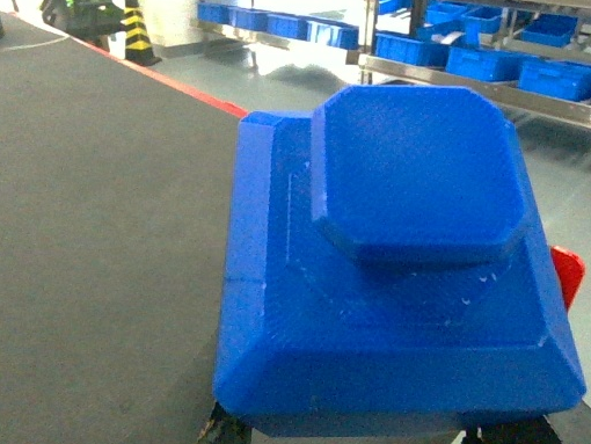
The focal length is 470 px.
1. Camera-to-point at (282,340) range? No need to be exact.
Approximately 60 mm.
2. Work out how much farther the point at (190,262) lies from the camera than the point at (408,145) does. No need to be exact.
405 mm, approximately.
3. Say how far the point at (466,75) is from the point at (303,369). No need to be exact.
Estimated: 3048 mm.
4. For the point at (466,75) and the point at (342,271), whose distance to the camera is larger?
Probably the point at (466,75).
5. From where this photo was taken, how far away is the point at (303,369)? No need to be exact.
62 mm or so.
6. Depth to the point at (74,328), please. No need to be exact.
About 389 mm from the camera.
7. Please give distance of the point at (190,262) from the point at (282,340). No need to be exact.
Around 422 mm, point to point.
